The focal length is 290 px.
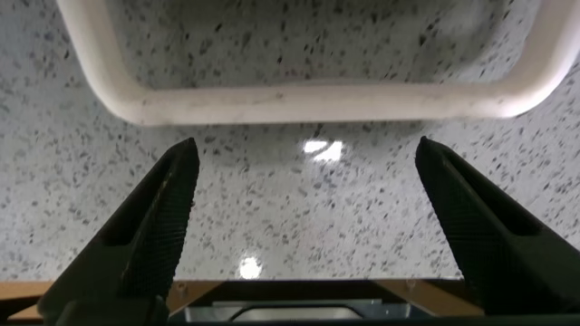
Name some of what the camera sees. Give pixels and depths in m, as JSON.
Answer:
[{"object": "white loop handle", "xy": [308, 98], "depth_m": 0.093}]

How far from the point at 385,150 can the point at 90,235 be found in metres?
0.164

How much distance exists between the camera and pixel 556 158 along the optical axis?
5.60 inches

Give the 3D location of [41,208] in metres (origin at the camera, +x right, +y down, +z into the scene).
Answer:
(-0.127, 0.024, 0.151)

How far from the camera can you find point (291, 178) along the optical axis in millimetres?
145

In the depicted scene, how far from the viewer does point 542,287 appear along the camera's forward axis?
0.061 m

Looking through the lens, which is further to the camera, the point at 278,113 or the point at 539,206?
the point at 539,206

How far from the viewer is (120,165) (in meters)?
0.140

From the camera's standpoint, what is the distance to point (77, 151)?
13.7cm

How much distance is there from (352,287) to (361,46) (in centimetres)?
23.0

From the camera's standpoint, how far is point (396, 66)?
0.120m

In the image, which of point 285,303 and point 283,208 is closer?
point 283,208

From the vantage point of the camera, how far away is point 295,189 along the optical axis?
148 mm

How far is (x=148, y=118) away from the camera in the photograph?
3.72 inches

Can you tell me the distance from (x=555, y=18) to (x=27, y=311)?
392 mm

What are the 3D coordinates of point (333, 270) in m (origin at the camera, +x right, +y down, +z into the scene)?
(0.029, 0.065, 0.176)

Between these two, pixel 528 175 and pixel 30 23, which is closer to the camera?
pixel 30 23
